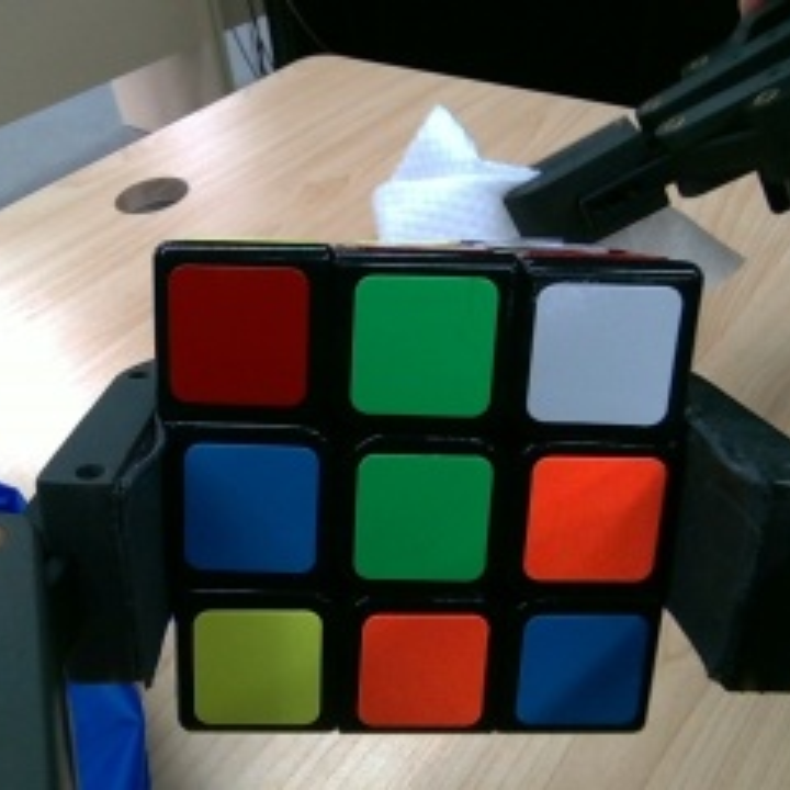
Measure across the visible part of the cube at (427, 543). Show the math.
Actual size ≈ 5.9 cm
Opposite edges: (427, 248), (427, 729)
Apparent size = 729 − 248 = 481 px
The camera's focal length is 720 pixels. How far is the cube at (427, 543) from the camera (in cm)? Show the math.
Distance = focal length × actual size / apparent size = 720 × 5.9 / 481 = 8.8 cm
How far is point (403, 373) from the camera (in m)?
0.081
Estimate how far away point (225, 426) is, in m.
0.083
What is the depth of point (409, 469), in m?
0.083
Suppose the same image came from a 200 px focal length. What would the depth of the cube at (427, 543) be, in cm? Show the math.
Distance = focal length × actual size / apparent size = 200 × 5.9 / 481 = 2.5 cm
